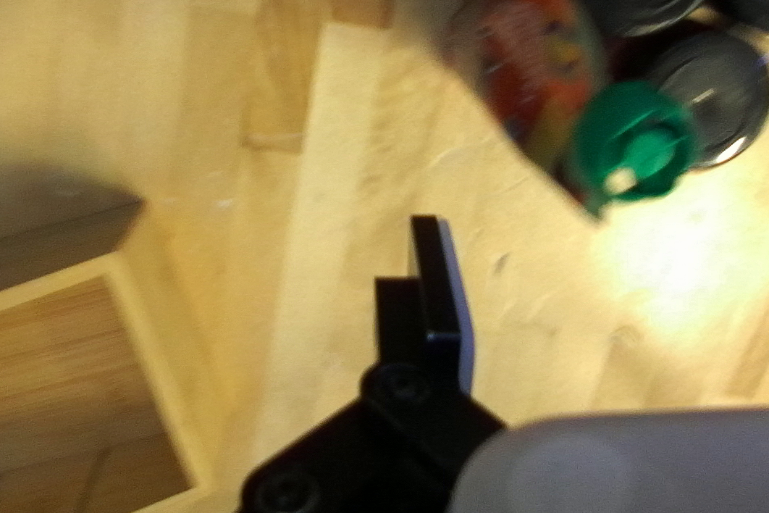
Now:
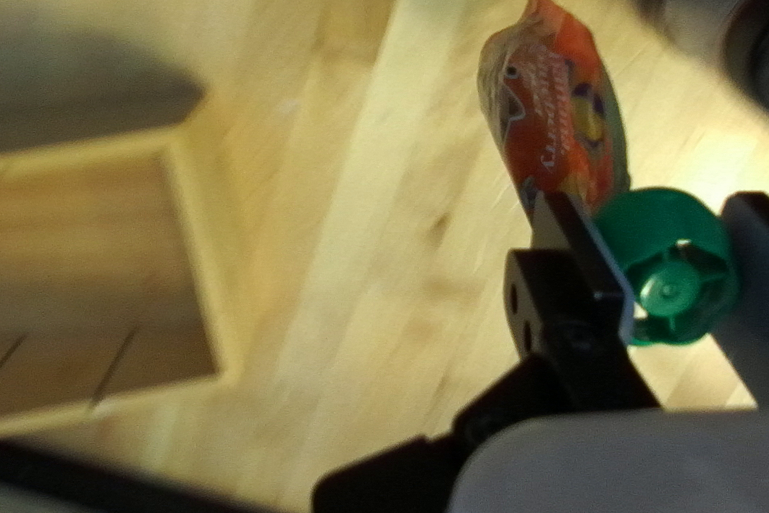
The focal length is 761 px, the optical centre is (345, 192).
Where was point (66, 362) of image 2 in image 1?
[45, 494]
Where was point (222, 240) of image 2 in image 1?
[182, 344]
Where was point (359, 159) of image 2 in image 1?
[304, 243]
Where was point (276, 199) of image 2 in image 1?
[230, 294]
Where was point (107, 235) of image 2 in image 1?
[69, 358]
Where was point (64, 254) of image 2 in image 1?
[28, 384]
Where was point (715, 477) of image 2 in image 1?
on the gripper
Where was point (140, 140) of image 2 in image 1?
[84, 264]
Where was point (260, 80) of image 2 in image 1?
[196, 183]
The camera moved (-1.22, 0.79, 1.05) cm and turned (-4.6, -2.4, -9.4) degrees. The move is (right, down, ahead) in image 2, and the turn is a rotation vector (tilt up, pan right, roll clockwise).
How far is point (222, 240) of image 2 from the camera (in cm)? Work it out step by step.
Same point in image 1: (182, 344)
Lens distortion: small
Corrected for the turn = (182, 344) rotated by (4.6, 2.4, 9.4) degrees = (199, 255)
Parallax in x = 199 - 222 = -23 px
Pixels from centre = 199 - 345 = -146 px
Depth = (focal length × move right - pixels from centre × move ahead) / parallax = (761 × (-1.22) - (-146) × 1.05) / (-23) = (-928.42 - (-153.3)) / (-23) = -775.12 / (-23) = 33.7 cm
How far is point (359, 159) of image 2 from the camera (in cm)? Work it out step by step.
Same point in image 1: (304, 243)
Lens distortion: small
Corrected for the turn = (304, 243) rotated by (4.6, 2.4, 9.4) degrees = (333, 177)
Parallax in x = 333 - 359 = -26 px
Pixels from centre = 333 - 345 = -12 px
Depth = (focal length × move right - pixels from centre × move ahead) / parallax = (761 × (-1.22) - (-12) × 1.05) / (-26) = (-928.42 - (-12.6)) / (-26) = -915.82 / (-26) = 35.2 cm
